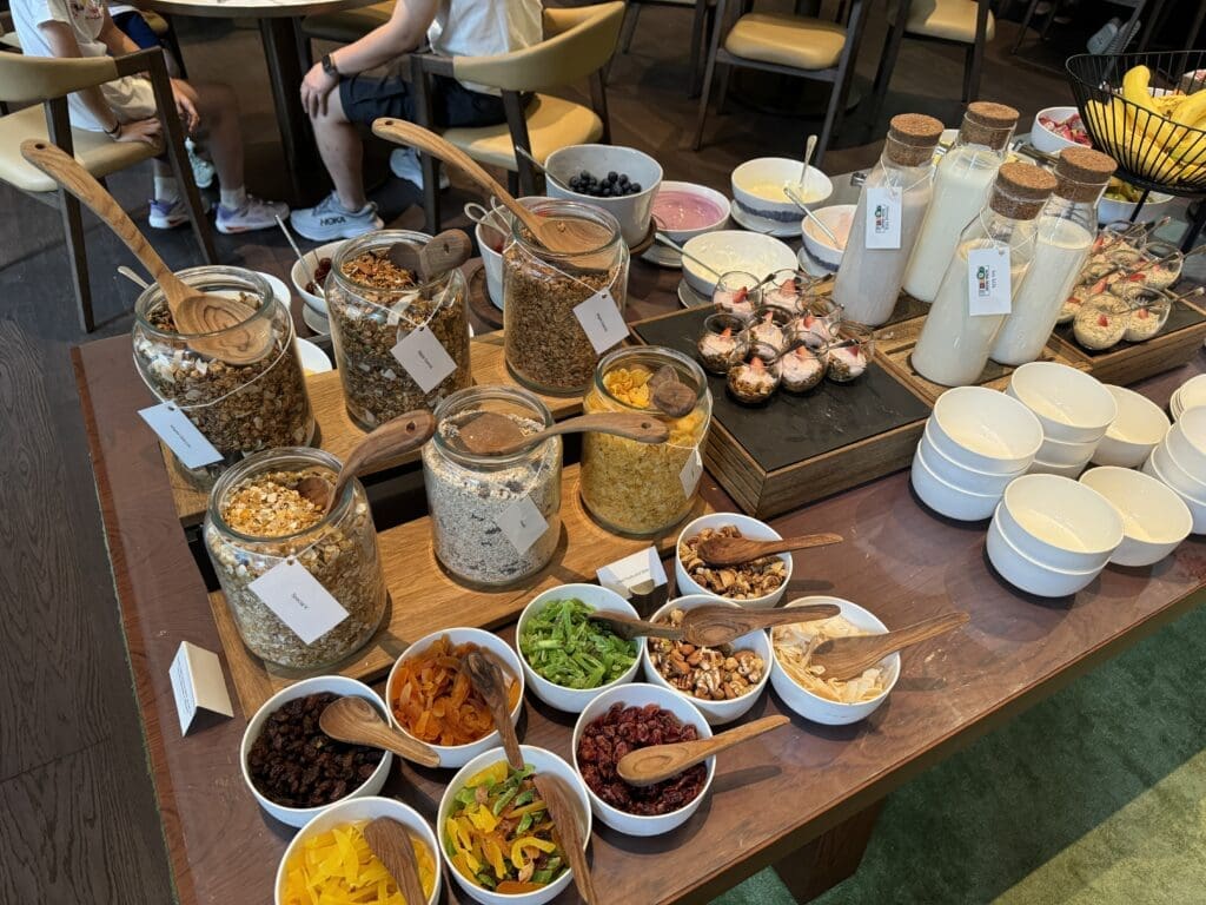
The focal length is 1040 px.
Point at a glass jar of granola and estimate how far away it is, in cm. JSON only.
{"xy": [222, 384], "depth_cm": 83.3}
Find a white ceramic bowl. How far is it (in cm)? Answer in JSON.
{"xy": [292, 695], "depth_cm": 78.4}
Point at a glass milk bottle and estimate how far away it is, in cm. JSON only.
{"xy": [983, 279], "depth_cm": 98.9}
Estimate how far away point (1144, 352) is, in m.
1.165
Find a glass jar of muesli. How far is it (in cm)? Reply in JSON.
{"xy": [300, 539], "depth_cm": 74.5}
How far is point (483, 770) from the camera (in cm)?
75.5
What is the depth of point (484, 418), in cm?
84.5
